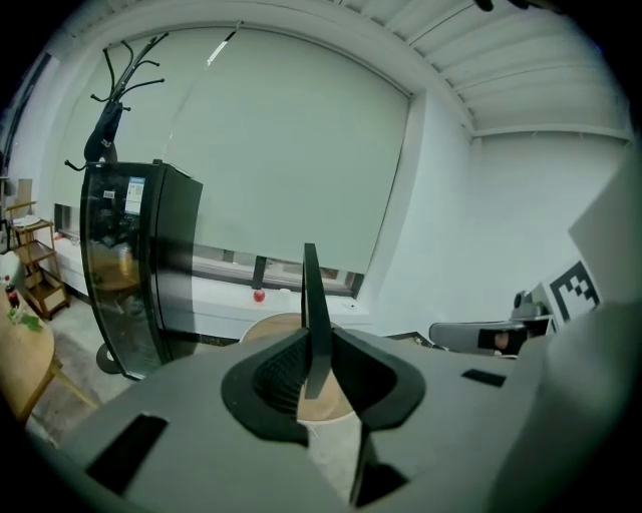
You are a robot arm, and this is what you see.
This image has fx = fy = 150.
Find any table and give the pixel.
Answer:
(270, 326)
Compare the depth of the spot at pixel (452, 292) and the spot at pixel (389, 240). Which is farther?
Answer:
the spot at pixel (452, 292)
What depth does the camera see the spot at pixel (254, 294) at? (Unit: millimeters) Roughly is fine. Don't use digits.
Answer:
nine hundred forty-two millimetres
